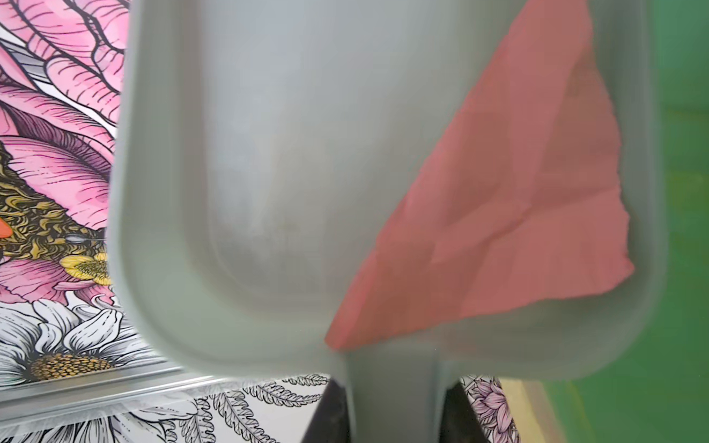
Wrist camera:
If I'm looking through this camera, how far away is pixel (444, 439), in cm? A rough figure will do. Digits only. 8
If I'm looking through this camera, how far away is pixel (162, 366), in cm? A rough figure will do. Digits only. 58
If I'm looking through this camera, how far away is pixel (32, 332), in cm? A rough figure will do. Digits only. 47
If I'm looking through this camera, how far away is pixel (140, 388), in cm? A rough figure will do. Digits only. 58
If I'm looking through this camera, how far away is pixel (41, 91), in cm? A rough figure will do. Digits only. 23
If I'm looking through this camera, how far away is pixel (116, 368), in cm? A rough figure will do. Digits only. 57
